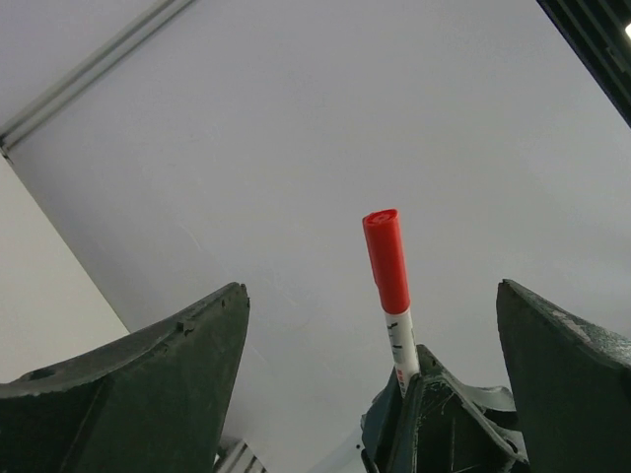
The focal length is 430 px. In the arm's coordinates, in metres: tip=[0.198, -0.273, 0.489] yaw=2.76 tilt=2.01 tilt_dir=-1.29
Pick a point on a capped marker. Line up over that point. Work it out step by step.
Capped marker: at (385, 261)
Where the gripper would land: (370, 290)
Gap right in the image: about -0.006 m, after correcting for the viewing angle (in raw pixels, the point is right of the landing spot)
Gap up in the image: about -0.001 m
Image right, in the arm's axes = (cos(yaw), sin(yaw)) = (cos(2.76), sin(2.76)) = (-0.928, 0.372)
Image up, in the arm's axes = (-sin(yaw), cos(yaw)) = (-0.372, -0.928)
Move = gap right * image right + gap up * image up = -0.006 * (-0.928, 0.372) + (-0.001) * (-0.372, -0.928) = (0.006, -0.001) m
New position = tip + move = (0.198, -0.273) + (0.006, -0.001) = (0.204, -0.274) m
Distance to move = sqrt(0.006^2 + (-0.001)^2) = 0.006 m
Lined up to begin with (within 0.02 m)? 0.006 < 0.02, so yes
